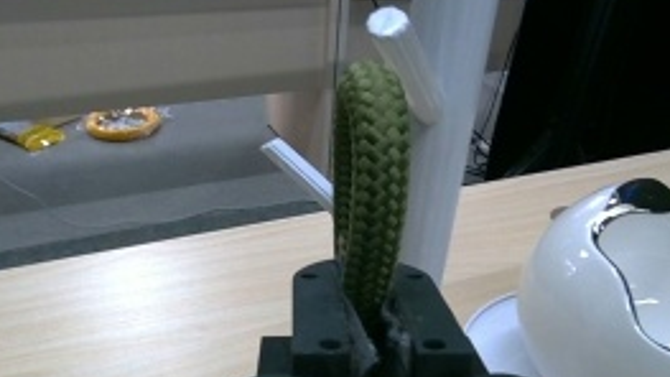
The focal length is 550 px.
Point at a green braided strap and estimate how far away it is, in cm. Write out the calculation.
Location: (370, 146)
Edges: (371, 62), (371, 332)
Size in the image = 332 - 62 = 270 px
Physical size ~ 4.3 cm
Depth = focal length * physical size / size in the image = 550 * 4.3 / 270 = 8.8 cm
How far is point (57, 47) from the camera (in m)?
1.33
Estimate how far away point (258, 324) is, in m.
0.35
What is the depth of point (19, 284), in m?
0.37
